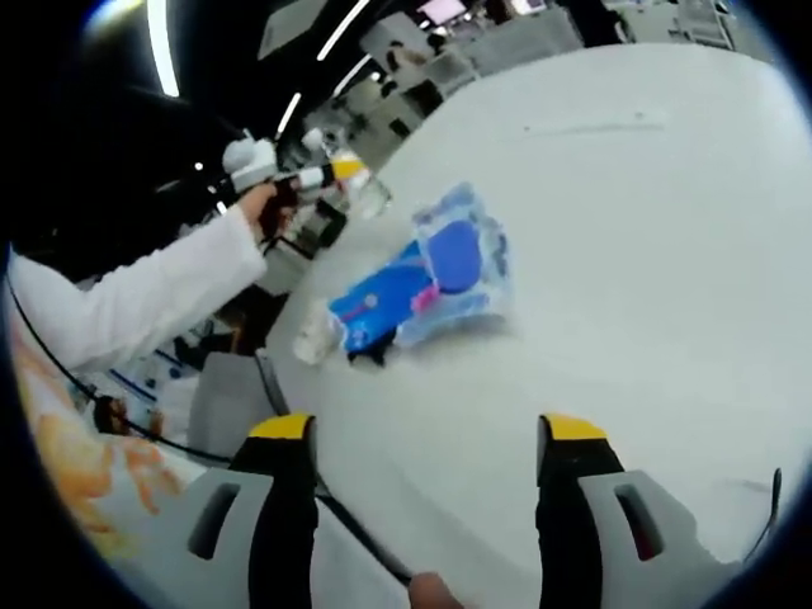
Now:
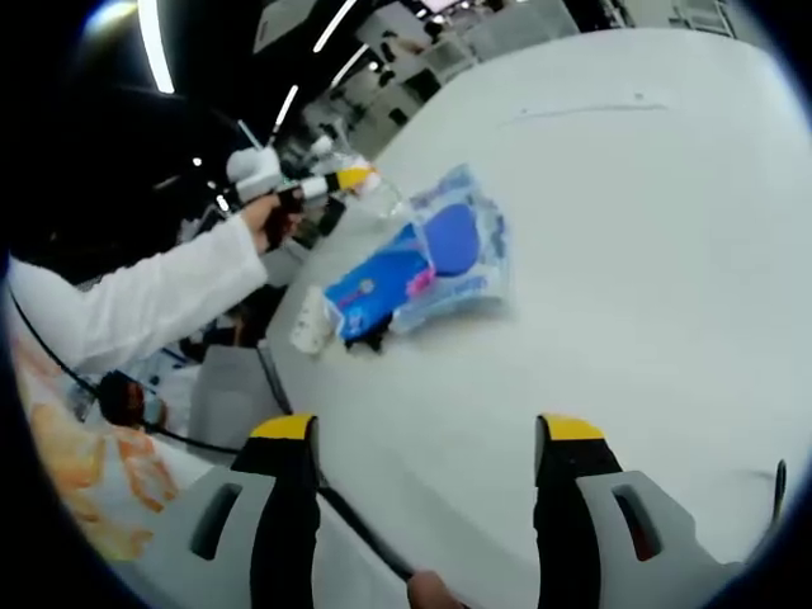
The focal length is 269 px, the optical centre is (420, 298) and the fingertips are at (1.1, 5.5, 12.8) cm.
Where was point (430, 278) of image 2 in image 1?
[434, 294]
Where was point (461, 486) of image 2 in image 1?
[462, 495]
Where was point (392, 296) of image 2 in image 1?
[396, 311]
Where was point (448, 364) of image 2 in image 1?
[451, 378]
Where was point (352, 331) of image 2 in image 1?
[355, 344]
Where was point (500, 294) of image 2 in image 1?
[502, 312]
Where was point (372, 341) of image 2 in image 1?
[375, 355]
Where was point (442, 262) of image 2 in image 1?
[446, 279]
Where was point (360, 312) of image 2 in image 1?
[364, 326]
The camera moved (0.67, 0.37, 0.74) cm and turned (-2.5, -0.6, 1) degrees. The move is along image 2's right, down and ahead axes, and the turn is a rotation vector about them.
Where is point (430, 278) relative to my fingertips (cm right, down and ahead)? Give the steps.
Match in image 1: (434, 294)
Lens distortion: small
Without the rotation = (434, 294) rotated by (2.5, 0.6, -1) degrees = (437, 282)
Shift in x = 437 - 430 = 7 px, too small to triangulate
Depth ~ 24.0 cm
Right of the camera = (x - centre x) * depth / focal length = (430 - 420) * 24.0 / 269 = 0.9 cm
Down from the camera = (y - centre y) * depth / focal length = (278 - 298) * 24.0 / 269 = -1.8 cm
From the fingertips = (right, down, depth) - fingertips = (0.9, -1.8, 24.0) - (1.1, 5.5, 12.8) = (-0.2, -7.3, 11.2) cm
Would closing now pinch that exact spot? no
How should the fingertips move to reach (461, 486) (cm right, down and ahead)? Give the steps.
Match in image 1: (462, 495)
Lens distortion: too large to triangulate
Depth ~ 15.7 cm
Right of the camera ~ 2.9 cm
Down from the camera ~ 13.6 cm
From the fingertips = (right, down, depth) - fingertips = (2.9, 13.6, 15.7) - (1.1, 5.5, 12.8) = (1.8, 8.1, 2.9) cm
Would closing now pinch that exact spot? no
